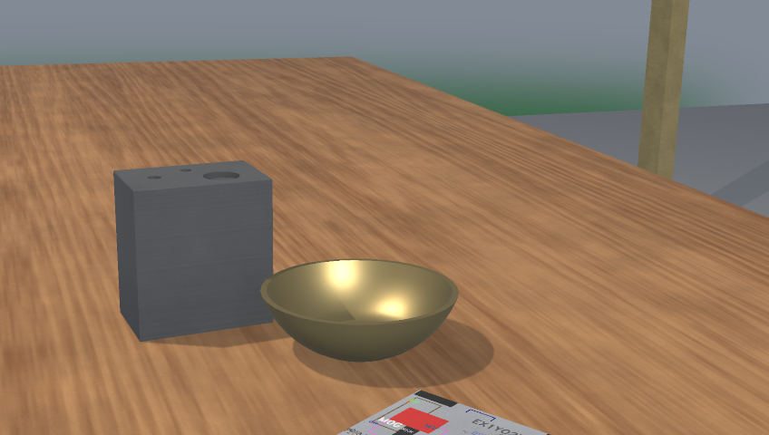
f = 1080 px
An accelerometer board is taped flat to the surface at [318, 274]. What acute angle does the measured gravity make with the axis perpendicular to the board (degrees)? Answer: ~65 deg
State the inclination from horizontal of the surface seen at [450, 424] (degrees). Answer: ~0 deg
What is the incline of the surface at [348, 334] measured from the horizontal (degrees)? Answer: ~64 deg
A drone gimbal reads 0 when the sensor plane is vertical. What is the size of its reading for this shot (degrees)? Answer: ~16 deg
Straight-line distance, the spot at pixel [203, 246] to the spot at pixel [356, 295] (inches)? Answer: ~3 in
